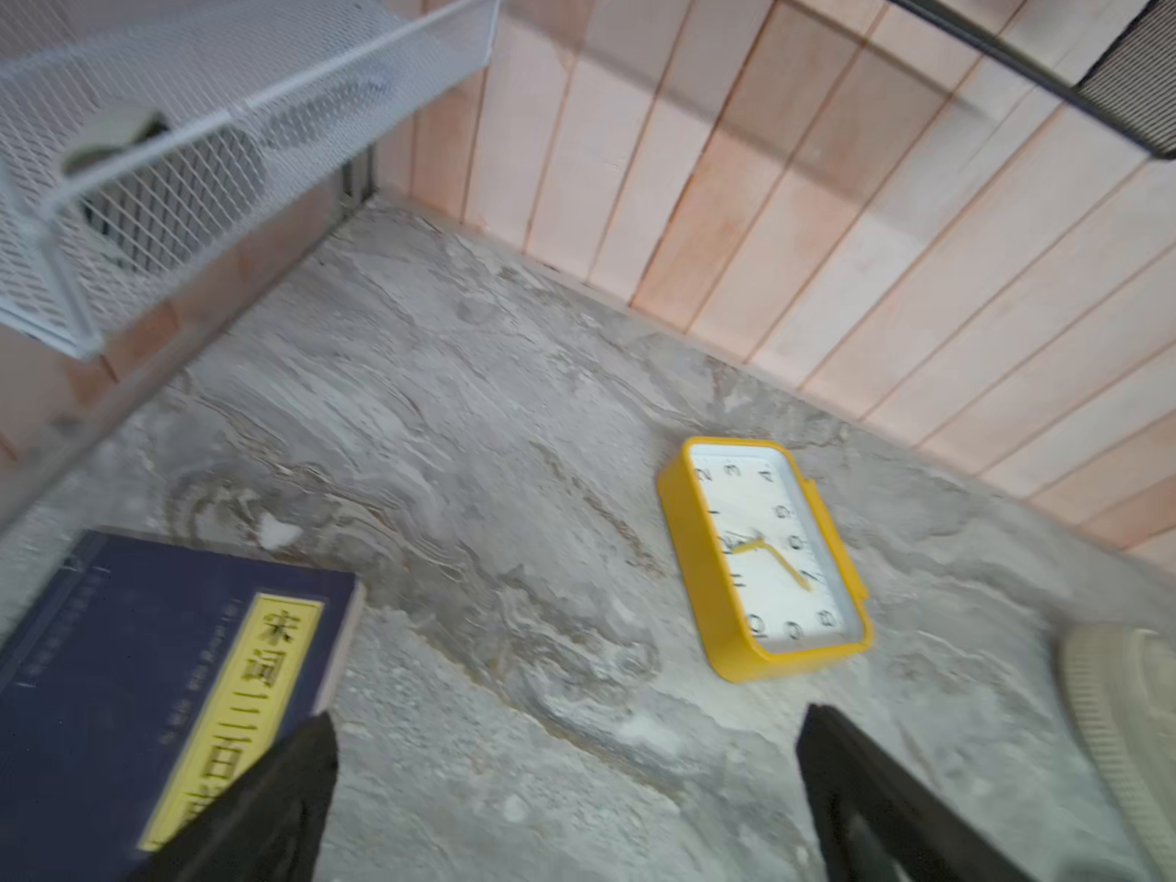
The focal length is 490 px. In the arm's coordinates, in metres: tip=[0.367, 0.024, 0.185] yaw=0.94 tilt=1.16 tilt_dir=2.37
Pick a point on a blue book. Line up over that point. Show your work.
Blue book: at (106, 688)
Spot straight below the gripper: (457, 810)
Gap right in the picture ≈ -0.148 m
Gap up in the picture ≈ 0.035 m
Picture right, in the arm's axes = (cos(yaw), sin(yaw)) = (cos(0.94), sin(0.94)) = (0.590, 0.808)
Picture up, in the arm's axes = (-sin(yaw), cos(yaw)) = (-0.808, 0.590)
Move = gap right × picture right + gap up × picture up = -0.148 × (0.590, 0.808) + 0.035 × (-0.808, 0.590) = (-0.116, -0.099) m
Goal = tip + move = (0.367, 0.024) + (-0.116, -0.099) = (0.251, -0.075) m
Distance to move = √((-0.116)² + (-0.099)²) = 0.153 m
Already lined up (within 0.02 m)? 0.153 ≥ 0.02, so no
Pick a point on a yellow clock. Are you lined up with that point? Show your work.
Yellow clock: at (766, 556)
Spot straight below the gripper: (457, 810)
Gap right in the picture ≈ 0.177 m
Gap up in the picture ≈ 0.128 m
Picture right, in the arm's axes = (cos(yaw), sin(yaw)) = (cos(0.94), sin(0.94)) = (0.590, 0.808)
Picture up, in the arm's axes = (-sin(yaw), cos(yaw)) = (-0.808, 0.590)
Move = gap right × picture right + gap up × picture up = 0.177 × (0.590, 0.808) + 0.128 × (-0.808, 0.590) = (0.001, 0.219) m
Goal = tip + move = (0.367, 0.024) + (0.001, 0.219) = (0.368, 0.243) m
Distance to move = √(0.001² + 0.219²) = 0.219 m
Lined up (within 0.02 m)? 0.219 ≥ 0.02, so no
